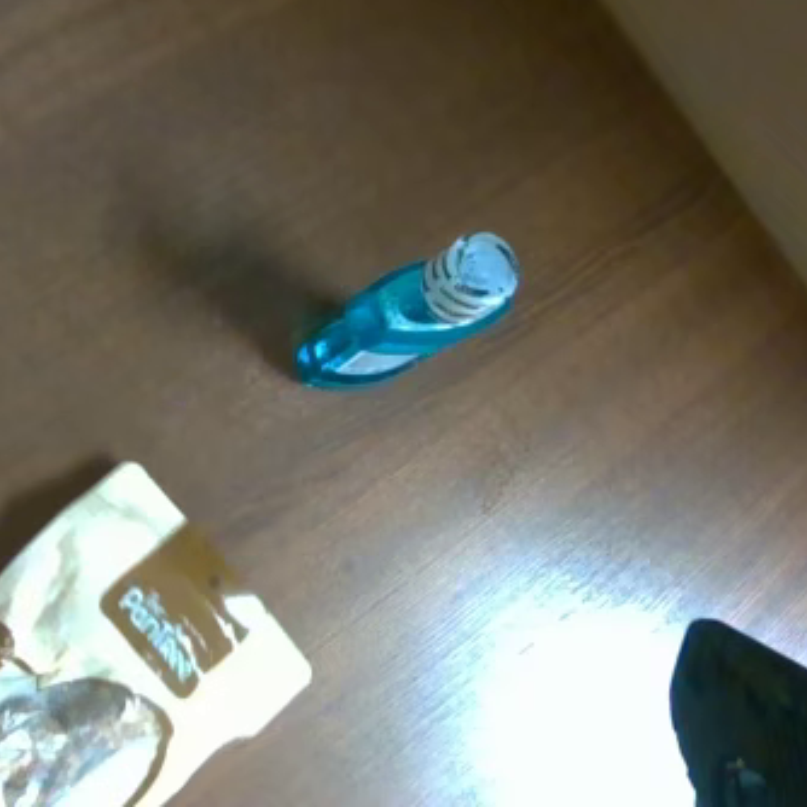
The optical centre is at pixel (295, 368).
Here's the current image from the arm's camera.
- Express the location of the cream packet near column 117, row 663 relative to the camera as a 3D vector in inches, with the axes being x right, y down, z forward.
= [-3.4, 5.7, 15.1]
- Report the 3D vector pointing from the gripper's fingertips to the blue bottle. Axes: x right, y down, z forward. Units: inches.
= [2.4, -2.6, 9.2]
